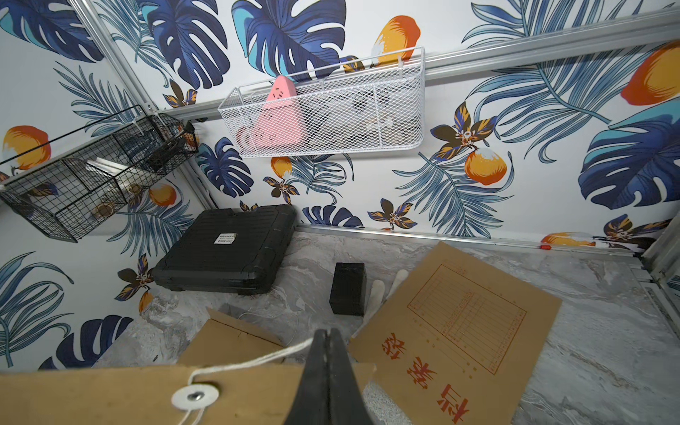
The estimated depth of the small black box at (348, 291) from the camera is 52.5 centimetres.
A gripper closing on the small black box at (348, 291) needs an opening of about 7.7 centimetres.
